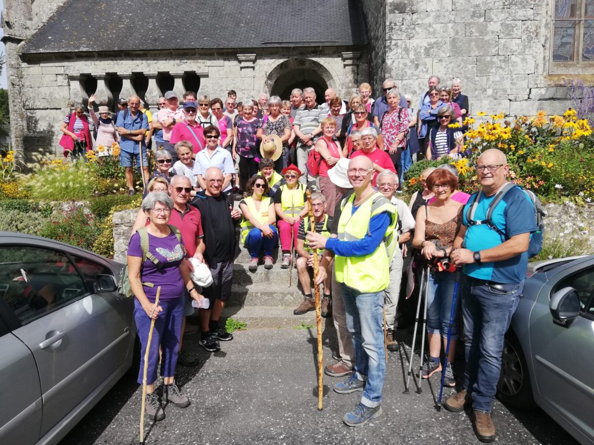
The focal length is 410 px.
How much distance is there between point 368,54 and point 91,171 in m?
9.05

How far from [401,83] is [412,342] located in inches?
253

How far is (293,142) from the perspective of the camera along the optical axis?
23.7 feet

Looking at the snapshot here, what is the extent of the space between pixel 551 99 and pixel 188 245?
8823 mm

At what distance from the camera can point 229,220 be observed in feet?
15.1

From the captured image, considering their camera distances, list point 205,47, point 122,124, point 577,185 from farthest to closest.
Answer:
point 205,47 > point 122,124 > point 577,185

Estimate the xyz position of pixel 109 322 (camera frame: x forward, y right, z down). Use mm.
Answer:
(3307, -1523, 815)

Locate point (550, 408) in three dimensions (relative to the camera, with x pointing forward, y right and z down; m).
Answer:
(2.88, 1.80, 1.32)

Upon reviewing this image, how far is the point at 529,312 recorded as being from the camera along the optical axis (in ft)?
10.4

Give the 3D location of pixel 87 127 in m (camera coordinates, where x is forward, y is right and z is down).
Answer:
(10.23, -5.27, -2.39)

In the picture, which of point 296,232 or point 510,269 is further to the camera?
point 296,232

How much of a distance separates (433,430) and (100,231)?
251 inches

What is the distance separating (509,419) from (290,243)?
3.49m

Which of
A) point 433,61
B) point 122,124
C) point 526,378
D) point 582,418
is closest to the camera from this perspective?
point 582,418

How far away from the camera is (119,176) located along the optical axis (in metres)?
8.45

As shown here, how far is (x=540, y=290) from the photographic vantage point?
3.22 meters

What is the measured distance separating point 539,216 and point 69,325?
3555 mm

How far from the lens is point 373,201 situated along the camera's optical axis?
9.93ft

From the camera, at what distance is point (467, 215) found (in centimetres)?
319

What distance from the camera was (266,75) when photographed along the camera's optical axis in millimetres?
13516

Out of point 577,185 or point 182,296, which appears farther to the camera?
point 577,185

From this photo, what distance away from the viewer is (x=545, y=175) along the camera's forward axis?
6.30 metres

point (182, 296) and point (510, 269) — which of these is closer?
point (510, 269)
